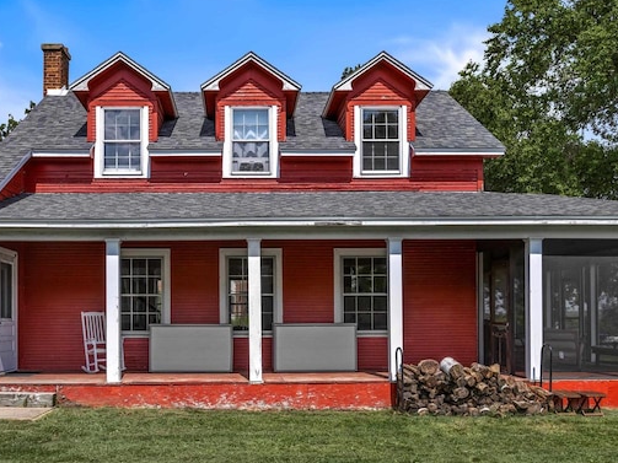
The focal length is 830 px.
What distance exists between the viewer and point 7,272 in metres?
14.9

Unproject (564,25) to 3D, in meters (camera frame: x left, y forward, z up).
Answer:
(-8.17, 26.57, 6.60)

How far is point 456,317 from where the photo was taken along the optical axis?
15924 mm

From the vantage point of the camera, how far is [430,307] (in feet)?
52.2

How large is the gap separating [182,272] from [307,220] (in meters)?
3.63

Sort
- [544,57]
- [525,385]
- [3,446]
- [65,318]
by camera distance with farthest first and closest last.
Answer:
[544,57] > [65,318] > [525,385] > [3,446]

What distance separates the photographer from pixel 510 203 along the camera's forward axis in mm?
14472

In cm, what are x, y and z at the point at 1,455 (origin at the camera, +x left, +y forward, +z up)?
(353, 945, -257)

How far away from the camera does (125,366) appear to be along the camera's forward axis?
611 inches

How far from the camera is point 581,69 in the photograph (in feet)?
80.9

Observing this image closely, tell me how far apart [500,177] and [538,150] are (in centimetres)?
210

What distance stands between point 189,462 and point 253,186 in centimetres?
779

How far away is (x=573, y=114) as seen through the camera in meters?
26.9

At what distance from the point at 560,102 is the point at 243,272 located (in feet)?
52.0

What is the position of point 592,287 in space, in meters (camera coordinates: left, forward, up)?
(-5.63, 16.48, -1.12)

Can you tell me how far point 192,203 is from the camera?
47.7 feet

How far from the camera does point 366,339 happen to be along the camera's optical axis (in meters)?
15.8

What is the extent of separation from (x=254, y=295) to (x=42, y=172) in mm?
5509

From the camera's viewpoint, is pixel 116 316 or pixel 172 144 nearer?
pixel 116 316

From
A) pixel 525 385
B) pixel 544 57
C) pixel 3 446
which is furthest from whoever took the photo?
pixel 544 57

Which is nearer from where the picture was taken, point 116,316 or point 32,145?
point 116,316

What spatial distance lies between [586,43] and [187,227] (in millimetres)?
16532
